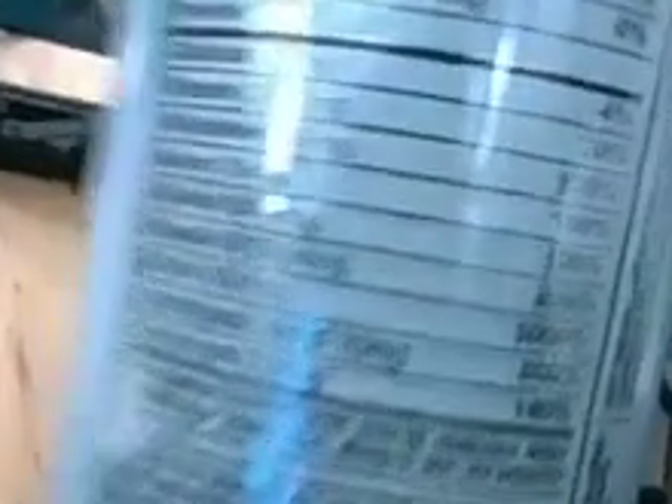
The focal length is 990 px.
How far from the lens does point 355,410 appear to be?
0.269 feet

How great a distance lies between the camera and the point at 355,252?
81mm

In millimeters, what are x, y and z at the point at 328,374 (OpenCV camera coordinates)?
(-1, 10, 81)

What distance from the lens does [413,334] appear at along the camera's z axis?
0.08 metres

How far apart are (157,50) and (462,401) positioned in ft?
0.13

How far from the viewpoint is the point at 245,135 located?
81 millimetres

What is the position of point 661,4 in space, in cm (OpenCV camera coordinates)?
(2.7, -2.0, 8.7)

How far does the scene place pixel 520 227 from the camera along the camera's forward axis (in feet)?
0.28

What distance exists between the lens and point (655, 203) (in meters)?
0.09

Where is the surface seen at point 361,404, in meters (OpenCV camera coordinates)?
(0.002, 0.013, 0.082)

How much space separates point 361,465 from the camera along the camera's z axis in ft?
0.27

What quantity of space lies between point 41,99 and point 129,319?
0.59 metres

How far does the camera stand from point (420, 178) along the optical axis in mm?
81

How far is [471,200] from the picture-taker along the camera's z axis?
8.2 cm

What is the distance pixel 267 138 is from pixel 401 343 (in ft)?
0.07

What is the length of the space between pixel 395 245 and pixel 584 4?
0.03 meters

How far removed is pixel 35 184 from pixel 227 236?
1.802ft
